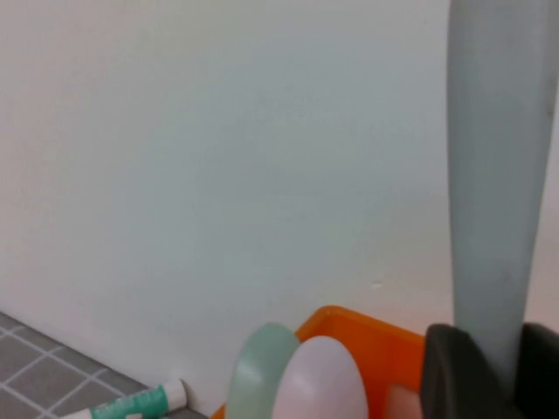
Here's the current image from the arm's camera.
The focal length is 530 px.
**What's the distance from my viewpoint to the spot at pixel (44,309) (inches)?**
17.0 inches

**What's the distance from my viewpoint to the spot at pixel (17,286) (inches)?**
17.4 inches

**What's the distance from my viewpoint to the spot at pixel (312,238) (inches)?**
11.0 inches

